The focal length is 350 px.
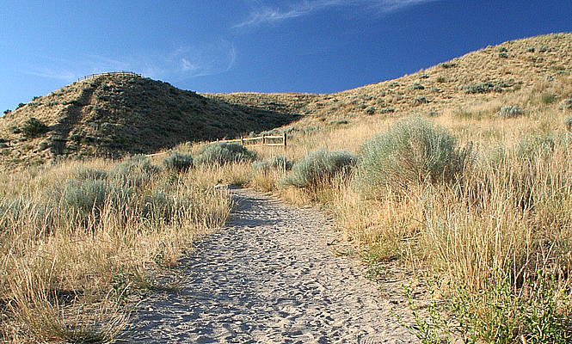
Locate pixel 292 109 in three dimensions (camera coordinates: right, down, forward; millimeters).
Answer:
(921, -9538, 53500)

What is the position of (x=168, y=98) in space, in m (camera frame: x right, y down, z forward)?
(-15.84, -9.89, 47.03)

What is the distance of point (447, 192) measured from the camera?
13.5 ft

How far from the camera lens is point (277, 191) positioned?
8602 millimetres

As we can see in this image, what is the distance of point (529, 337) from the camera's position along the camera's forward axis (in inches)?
79.6

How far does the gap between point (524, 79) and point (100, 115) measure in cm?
4014

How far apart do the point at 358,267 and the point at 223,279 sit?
1.39m

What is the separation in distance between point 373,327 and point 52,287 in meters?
2.59

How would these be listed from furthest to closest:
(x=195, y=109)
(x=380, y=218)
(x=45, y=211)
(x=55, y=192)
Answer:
(x=195, y=109)
(x=55, y=192)
(x=45, y=211)
(x=380, y=218)

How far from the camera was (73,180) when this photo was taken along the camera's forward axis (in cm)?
742

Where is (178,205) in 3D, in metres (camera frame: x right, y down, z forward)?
(-1.88, 0.58, 6.12)

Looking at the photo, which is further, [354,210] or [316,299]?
[354,210]

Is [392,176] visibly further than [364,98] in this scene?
No

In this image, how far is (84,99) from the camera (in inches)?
1594

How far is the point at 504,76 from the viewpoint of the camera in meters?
30.3

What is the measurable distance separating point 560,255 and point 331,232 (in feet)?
8.95

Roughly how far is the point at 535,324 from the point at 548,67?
36148mm

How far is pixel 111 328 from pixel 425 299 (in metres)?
2.29

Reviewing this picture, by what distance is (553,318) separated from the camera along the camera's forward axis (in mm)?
2004

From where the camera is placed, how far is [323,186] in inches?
283

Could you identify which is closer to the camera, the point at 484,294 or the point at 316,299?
the point at 484,294

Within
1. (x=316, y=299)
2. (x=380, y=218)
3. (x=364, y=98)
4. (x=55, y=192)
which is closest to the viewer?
(x=316, y=299)

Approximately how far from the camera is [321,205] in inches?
263
